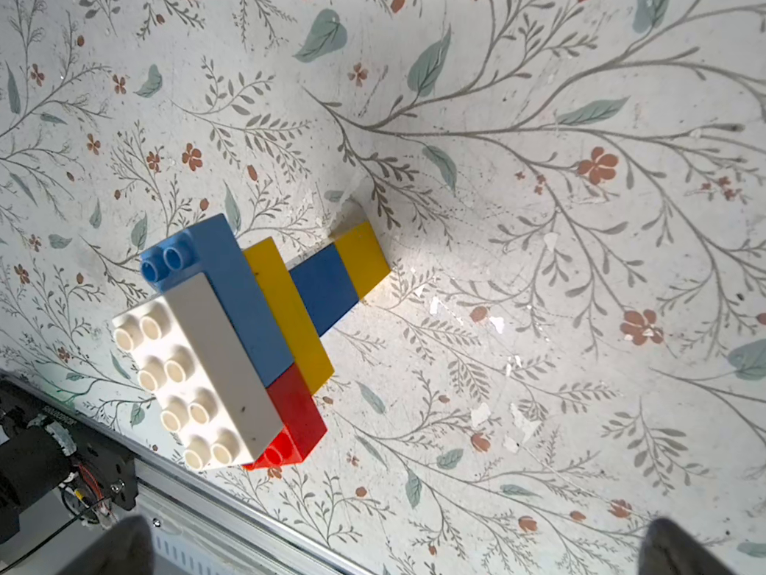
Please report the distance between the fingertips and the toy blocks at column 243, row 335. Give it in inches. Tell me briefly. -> Right now, the toy blocks at column 243, row 335 is 4.4 inches from the gripper tips.
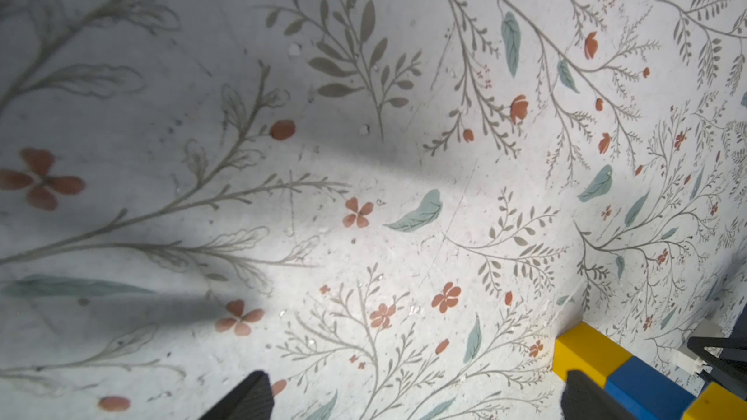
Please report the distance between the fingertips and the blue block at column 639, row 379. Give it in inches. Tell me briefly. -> Right now, the blue block at column 639, row 379 is 7.2 inches from the gripper tips.
